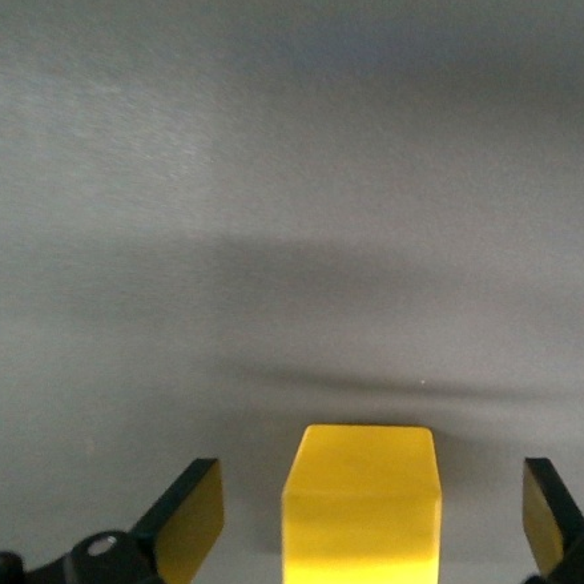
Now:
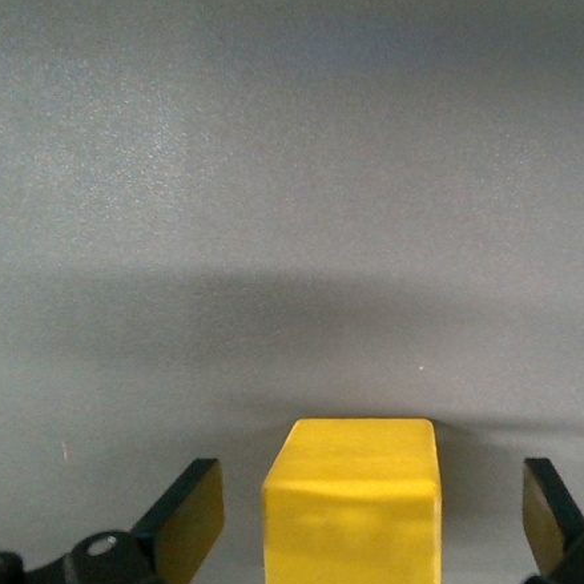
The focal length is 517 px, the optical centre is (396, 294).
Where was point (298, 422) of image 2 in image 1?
[310, 427]
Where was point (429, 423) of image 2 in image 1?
[428, 431]
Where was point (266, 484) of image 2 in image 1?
[283, 491]
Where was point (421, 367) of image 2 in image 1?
[423, 379]
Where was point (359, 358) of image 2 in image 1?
[366, 369]
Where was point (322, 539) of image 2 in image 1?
[333, 543]
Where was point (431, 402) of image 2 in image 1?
[432, 412]
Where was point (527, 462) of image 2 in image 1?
on the gripper
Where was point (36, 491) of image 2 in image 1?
[49, 485]
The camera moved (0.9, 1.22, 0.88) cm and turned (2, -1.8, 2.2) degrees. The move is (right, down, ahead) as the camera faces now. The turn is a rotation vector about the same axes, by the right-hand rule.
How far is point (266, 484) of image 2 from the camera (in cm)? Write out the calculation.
In image 1: (283, 491)
Lens distortion: small
With the camera's turn undone = (283, 491) rotated by (-2, 1.8, -2.2) degrees = (306, 515)
Disparity in x = 306 − 266 = 40 px
Pixels from centre = 306 − 396 = -90 px
Depth = (focal length × move right − pixels from centre × move ahead) / disparity = (517 × 0.9 − (-90) × 0.88) / 40 = (465.3 − (-79.2)) / 40 = 544.5 / 40 = 13.6 cm
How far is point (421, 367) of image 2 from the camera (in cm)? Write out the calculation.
In image 1: (423, 379)
Lens distortion: small
With the camera's turn undone = (423, 379) rotated by (-2, 1.8, -2.2) degrees = (443, 396)
Disparity in y = 396 − 367 = 29 px
Pixels from centre = 396 − 294 = 102 px
Depth = (focal length × move down − pixels from centre × move ahead) / disparity = (517 × 1.22 − 102 × 0.88) / 29 = (630.74 − 89.76) / 29 = 540.98 / 29 = 18.7 cm
